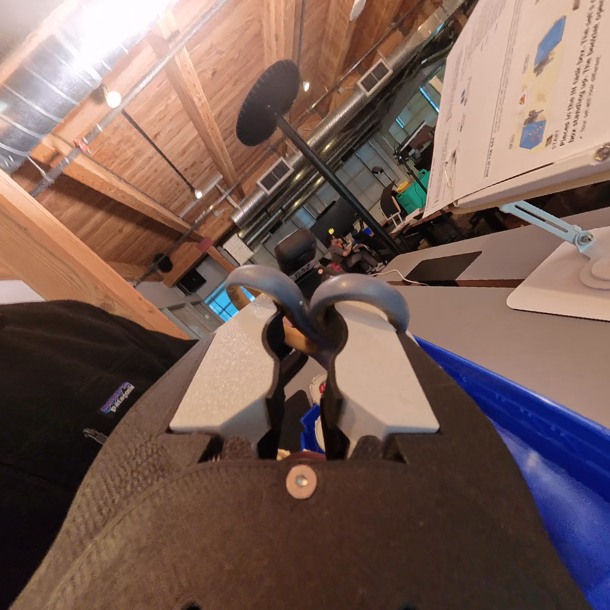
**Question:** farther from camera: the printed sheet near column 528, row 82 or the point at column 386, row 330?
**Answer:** the printed sheet near column 528, row 82

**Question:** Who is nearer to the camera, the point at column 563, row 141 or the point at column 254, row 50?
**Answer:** the point at column 563, row 141

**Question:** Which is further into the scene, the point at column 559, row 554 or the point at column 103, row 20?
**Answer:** the point at column 103, row 20

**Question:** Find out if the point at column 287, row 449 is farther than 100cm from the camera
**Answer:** no

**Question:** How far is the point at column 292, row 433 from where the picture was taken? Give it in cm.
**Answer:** 57.2cm

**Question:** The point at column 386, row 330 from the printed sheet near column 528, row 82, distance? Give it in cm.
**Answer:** 35.1cm

